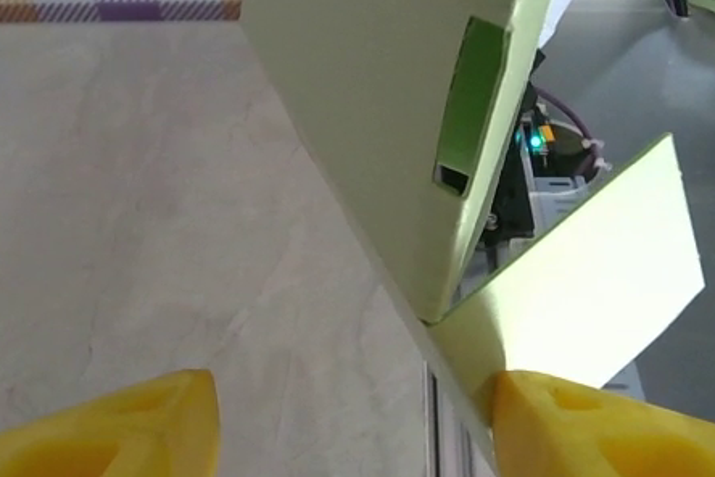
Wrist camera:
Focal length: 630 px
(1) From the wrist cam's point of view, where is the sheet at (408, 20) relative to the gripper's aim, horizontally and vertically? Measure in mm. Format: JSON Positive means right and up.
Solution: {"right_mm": 9, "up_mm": 48}
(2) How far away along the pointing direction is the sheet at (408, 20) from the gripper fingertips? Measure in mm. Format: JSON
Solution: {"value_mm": 37}
